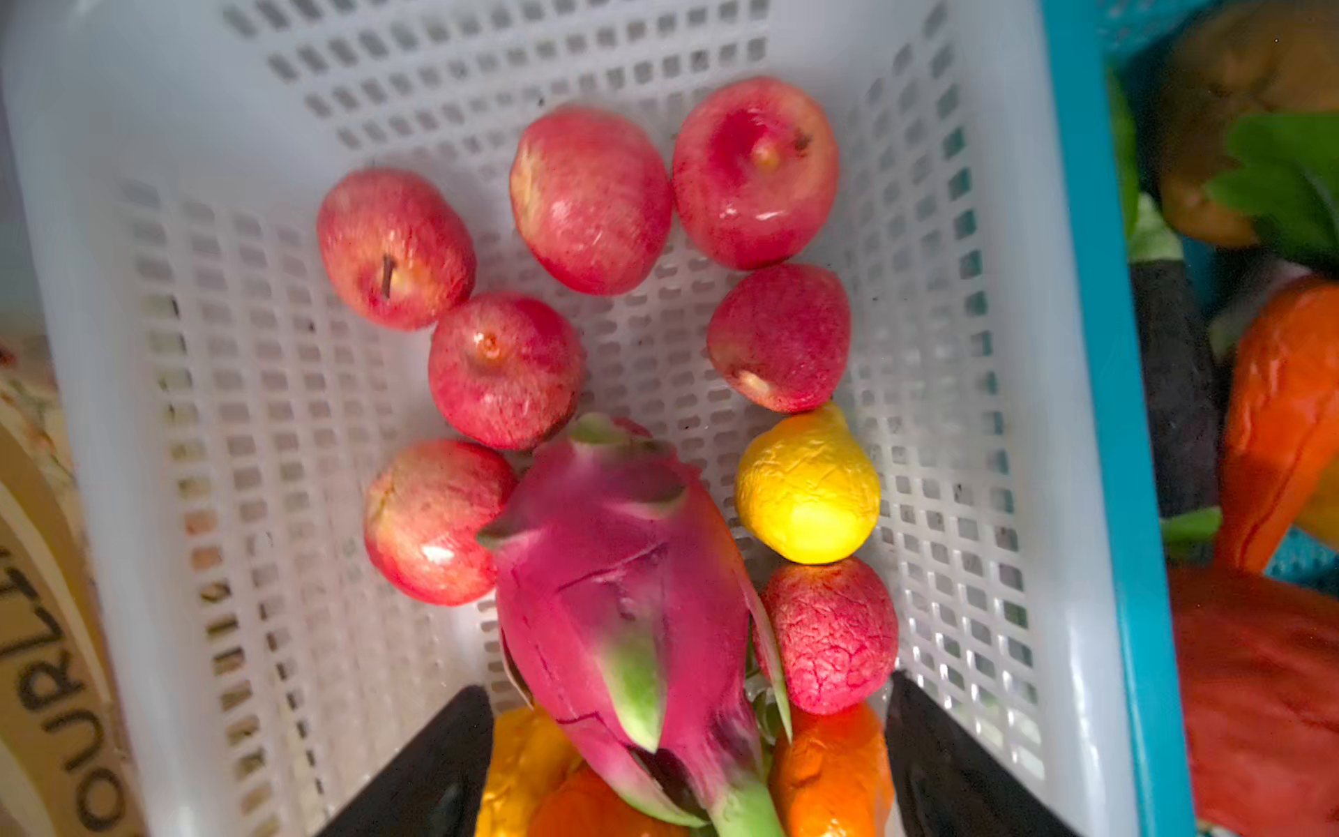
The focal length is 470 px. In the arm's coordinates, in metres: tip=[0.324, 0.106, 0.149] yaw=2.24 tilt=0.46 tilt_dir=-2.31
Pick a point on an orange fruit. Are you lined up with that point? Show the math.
Orange fruit: pixel (830, 771)
Spot straight below the gripper: (687, 617)
Gap right in the image ≈ 0.049 m
Gap up in the image ≈ -0.063 m
Image right, in the arm's axes = (cos(yaw), sin(yaw)) = (cos(2.24), sin(2.24)) = (-0.620, 0.784)
Image up, in the arm's axes = (-sin(yaw), cos(yaw)) = (-0.784, -0.620)
Move = gap right * image right + gap up * image up = 0.049 * (-0.620, 0.784) + (-0.063) * (-0.784, -0.620) = (0.019, 0.077) m
Goal = tip + move = (0.324, 0.106) + (0.019, 0.077) = (0.343, 0.183) m
Distance to move = sqrt(0.019^2 + 0.077^2) = 0.079 m
Lined up (within 0.02 m)? 0.079 >= 0.02, so no
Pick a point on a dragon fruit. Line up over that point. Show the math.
Dragon fruit: pixel (630, 600)
Spot straight below the gripper: (687, 617)
Gap right in the image ≈ -0.016 m
Gap up in the image ≈ 0.006 m
Image right, in the arm's axes = (cos(yaw), sin(yaw)) = (cos(2.24), sin(2.24)) = (-0.620, 0.784)
Image up, in the arm's axes = (-sin(yaw), cos(yaw)) = (-0.784, -0.620)
Move = gap right * image right + gap up * image up = -0.016 * (-0.620, 0.784) + 0.006 * (-0.784, -0.620) = (0.005, -0.016) m
Goal = tip + move = (0.324, 0.106) + (0.005, -0.016) = (0.329, 0.090) m
Distance to move = sqrt(0.005^2 + (-0.016)^2) = 0.017 m
Lined up before moving (within 0.02 m)? 0.017 < 0.02, so yes
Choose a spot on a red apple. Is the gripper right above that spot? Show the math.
Red apple: pixel (755, 149)
Spot straight below the gripper: (687, 617)
Gap right in the image ≈ 0.022 m
Gap up in the image ≈ 0.143 m
Image right, in the arm's axes = (cos(yaw), sin(yaw)) = (cos(2.24), sin(2.24)) = (-0.620, 0.784)
Image up, in the arm's axes = (-sin(yaw), cos(yaw)) = (-0.784, -0.620)
Move = gap right * image right + gap up * image up = 0.022 * (-0.620, 0.784) + 0.143 * (-0.784, -0.620) = (-0.126, -0.071) m
Goal = tip + move = (0.324, 0.106) + (-0.126, -0.071) = (0.198, 0.035) m
Distance to move = sqrt((-0.126)^2 + (-0.071)^2) = 0.145 m
Lined up (within 0.02 m)? 0.145 >= 0.02, so no
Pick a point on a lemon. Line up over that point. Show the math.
Lemon: pixel (806, 483)
Spot straight below the gripper: (687, 617)
Gap right in the image ≈ 0.040 m
Gap up in the image ≈ 0.035 m
Image right, in the arm's axes = (cos(yaw), sin(yaw)) = (cos(2.24), sin(2.24)) = (-0.620, 0.784)
Image up, in the arm's axes = (-sin(yaw), cos(yaw)) = (-0.784, -0.620)
Move = gap right * image right + gap up * image up = 0.040 * (-0.620, 0.784) + 0.035 * (-0.784, -0.620) = (-0.052, 0.010) m
Goal = tip + move = (0.324, 0.106) + (-0.052, 0.010) = (0.272, 0.116) m
Distance to move = sqrt((-0.052)^2 + 0.010^2) = 0.053 m
Lined up before moving (within 0.02 m)? 0.053 >= 0.02, so no
